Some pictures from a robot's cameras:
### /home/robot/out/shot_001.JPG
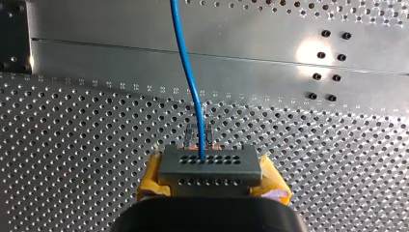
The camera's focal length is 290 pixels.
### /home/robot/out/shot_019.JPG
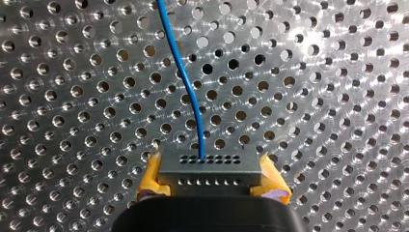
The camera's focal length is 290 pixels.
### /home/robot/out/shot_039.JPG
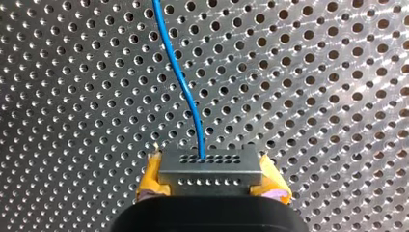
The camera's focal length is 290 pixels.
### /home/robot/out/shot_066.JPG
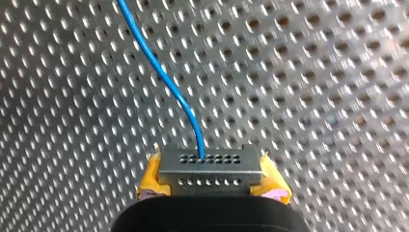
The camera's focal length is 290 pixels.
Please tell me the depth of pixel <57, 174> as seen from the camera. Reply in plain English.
32.2 cm.
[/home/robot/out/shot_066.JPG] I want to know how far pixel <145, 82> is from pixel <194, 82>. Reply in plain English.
approx 4.3 cm
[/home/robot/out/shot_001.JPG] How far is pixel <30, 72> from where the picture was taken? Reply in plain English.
I'd say 42.3 cm.
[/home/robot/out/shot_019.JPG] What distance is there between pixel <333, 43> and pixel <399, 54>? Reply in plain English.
That's roughly 5.3 cm.
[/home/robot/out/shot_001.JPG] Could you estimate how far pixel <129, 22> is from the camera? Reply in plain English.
It's roughly 40.7 cm from the lens.
